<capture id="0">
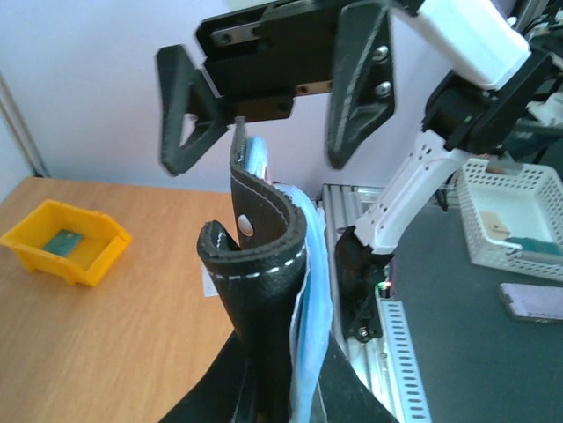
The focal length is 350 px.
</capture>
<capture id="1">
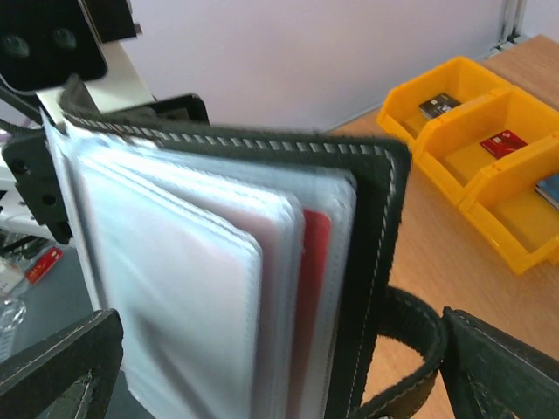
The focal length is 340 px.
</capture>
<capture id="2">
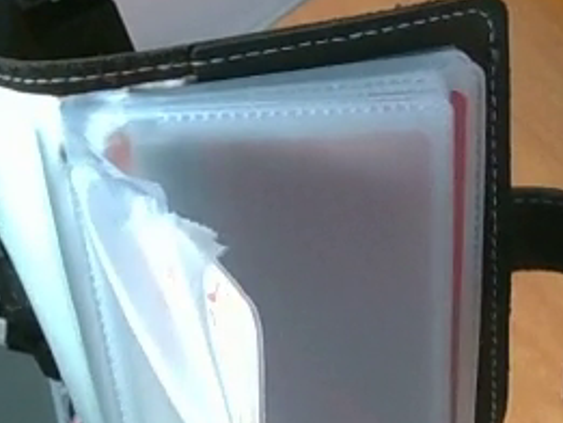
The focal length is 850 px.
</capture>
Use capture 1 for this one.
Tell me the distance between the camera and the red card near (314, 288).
It's about 7 centimeters away.
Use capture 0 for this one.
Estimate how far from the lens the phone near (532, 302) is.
Approximately 64 centimeters.
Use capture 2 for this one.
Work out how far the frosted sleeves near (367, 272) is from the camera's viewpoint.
It's 14 centimeters away.
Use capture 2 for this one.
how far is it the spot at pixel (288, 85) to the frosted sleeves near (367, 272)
Around 3 centimeters.
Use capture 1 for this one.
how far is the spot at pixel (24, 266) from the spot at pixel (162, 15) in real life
About 66 centimeters.
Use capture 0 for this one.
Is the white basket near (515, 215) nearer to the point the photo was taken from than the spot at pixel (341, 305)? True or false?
False.
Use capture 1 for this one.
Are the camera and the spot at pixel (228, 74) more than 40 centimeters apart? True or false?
True.
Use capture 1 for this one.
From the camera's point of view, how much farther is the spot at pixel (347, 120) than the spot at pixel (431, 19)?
Just about 11 centimeters.
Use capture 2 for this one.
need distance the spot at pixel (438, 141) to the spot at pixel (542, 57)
Best guess: 53 centimeters.
